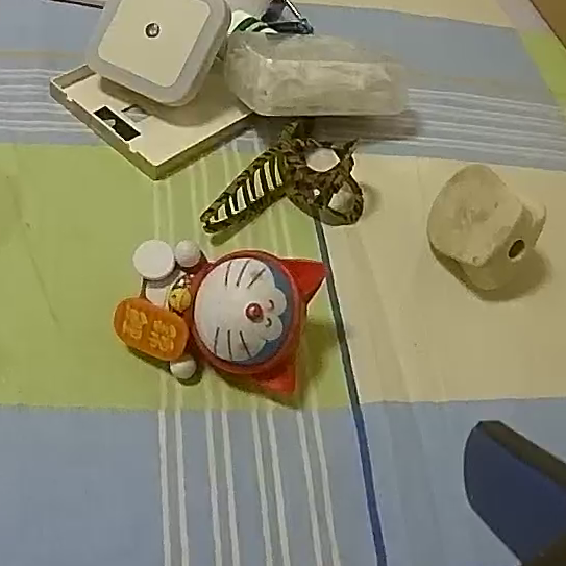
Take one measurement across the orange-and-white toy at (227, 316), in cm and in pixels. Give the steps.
True size ≈ 6.7 cm
Endpoints: (128, 298), (301, 330)
Size in the image = √((301 - 128)² + (330 - 298)²) = 176 px
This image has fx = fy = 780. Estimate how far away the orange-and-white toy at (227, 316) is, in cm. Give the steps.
Depth = focal length × true size / size in the image = 780 × 6.7 / 176 = 29.7 cm
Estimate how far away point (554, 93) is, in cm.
45.8
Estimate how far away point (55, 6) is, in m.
0.461
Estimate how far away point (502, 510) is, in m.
0.120
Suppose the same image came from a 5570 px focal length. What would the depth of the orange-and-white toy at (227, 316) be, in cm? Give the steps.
Depth = focal length × true size / size in the image = 5570 × 6.7 / 176 = 212.0 cm
